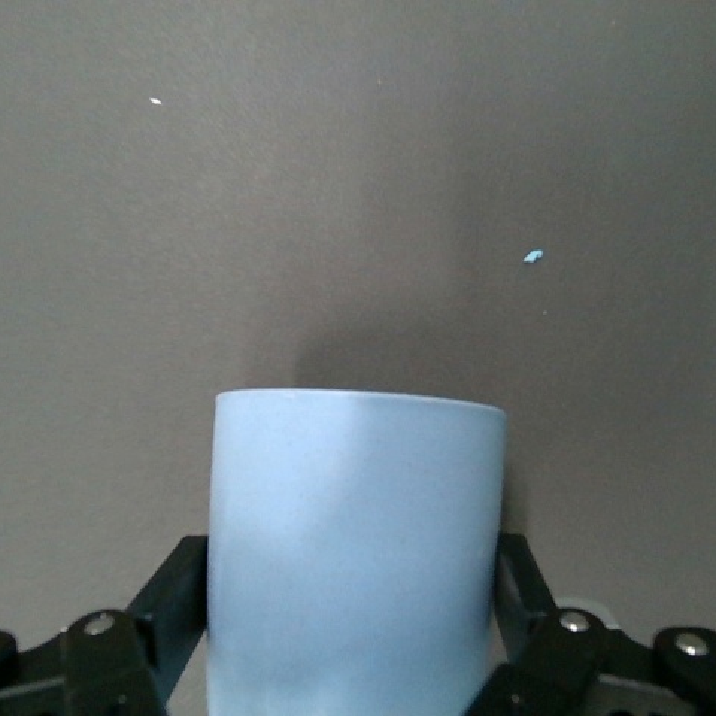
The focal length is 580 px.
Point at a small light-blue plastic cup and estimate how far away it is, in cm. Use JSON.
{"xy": [357, 500], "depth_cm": 12.0}
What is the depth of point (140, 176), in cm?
21.0
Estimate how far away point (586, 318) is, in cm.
20.7
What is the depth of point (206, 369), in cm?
20.2
